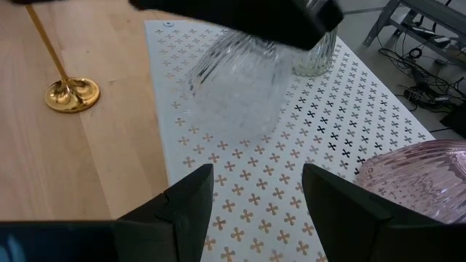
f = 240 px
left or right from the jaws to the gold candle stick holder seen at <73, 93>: left
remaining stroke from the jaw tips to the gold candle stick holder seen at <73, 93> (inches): 9.1
